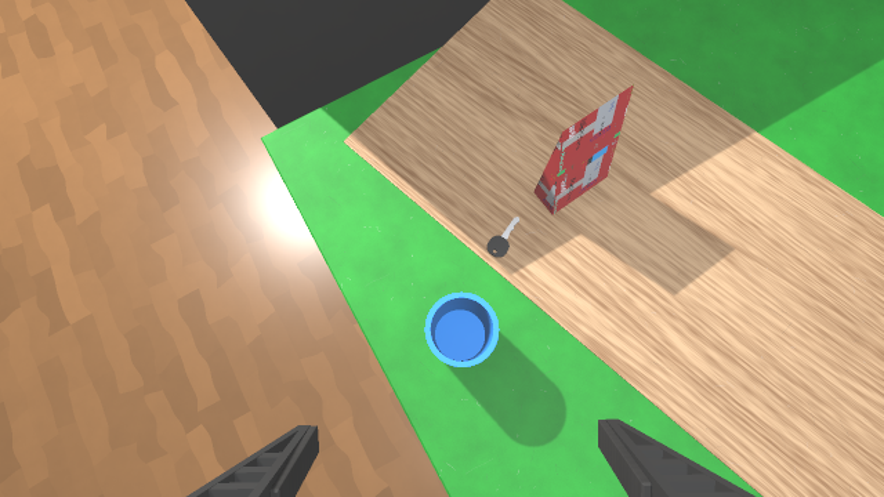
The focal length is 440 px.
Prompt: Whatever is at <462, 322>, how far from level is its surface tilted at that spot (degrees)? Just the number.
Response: 0

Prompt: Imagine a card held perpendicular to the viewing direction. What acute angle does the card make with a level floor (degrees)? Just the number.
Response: 15

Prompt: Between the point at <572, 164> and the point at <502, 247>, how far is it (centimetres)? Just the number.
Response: 10.8

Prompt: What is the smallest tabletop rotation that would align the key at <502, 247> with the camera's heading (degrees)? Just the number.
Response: 39

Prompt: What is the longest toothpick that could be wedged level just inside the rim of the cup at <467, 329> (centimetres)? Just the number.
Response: 5.3

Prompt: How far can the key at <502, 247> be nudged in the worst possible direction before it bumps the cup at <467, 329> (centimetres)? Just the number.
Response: 5.8

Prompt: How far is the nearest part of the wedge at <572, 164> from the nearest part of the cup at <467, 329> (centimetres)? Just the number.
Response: 13.0

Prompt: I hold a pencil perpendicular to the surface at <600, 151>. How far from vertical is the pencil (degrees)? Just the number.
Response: 76

